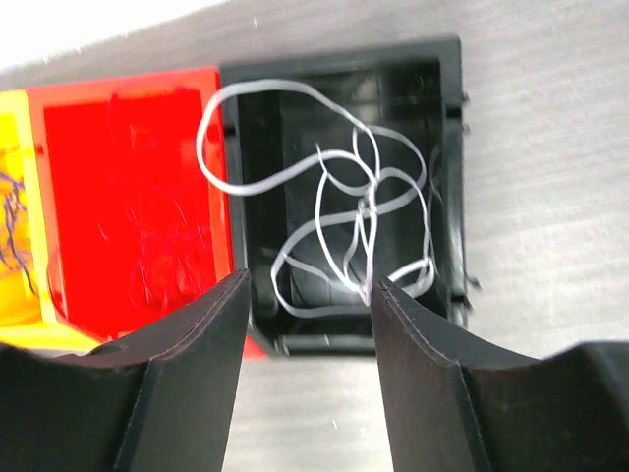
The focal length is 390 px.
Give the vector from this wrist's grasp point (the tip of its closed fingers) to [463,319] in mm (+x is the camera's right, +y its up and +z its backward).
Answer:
(76, -24, -42)

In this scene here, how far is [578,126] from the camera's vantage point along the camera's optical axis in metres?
0.238

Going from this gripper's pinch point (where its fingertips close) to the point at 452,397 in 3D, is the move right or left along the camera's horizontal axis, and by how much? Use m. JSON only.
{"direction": "right", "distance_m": 0.025}

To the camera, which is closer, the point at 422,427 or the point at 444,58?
the point at 422,427

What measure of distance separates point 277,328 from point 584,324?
7.92 inches

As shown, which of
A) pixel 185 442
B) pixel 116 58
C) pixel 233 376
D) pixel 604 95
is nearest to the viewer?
pixel 185 442

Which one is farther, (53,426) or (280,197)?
(280,197)

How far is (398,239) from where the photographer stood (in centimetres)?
26.4

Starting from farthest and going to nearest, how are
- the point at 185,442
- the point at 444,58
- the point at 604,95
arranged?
the point at 604,95 → the point at 444,58 → the point at 185,442

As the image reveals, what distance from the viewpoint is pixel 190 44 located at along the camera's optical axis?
280 millimetres

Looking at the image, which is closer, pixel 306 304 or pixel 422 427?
pixel 422 427

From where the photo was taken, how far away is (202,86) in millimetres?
200

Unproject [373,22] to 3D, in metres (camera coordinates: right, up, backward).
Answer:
(0.039, 0.142, -0.254)

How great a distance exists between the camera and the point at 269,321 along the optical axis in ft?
0.779

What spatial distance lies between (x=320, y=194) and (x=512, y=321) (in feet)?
0.514

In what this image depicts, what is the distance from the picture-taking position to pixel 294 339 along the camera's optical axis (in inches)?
9.54

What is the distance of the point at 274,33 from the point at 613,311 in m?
0.293

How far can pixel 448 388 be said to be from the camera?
6.3 centimetres

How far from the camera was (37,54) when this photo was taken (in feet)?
1.007

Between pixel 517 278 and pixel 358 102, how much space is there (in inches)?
6.21

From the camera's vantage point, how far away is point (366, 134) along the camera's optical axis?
0.853ft

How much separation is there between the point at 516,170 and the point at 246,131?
173 millimetres

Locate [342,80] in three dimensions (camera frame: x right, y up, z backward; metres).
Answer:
(0.014, 0.081, -0.200)

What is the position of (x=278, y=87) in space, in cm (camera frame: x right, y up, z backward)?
(-1.9, 7.7, -19.8)

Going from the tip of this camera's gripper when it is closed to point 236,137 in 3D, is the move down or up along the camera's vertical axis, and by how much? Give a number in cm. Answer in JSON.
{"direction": "up", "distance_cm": 6.9}

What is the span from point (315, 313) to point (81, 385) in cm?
23.3

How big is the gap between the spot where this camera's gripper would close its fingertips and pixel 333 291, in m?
0.131
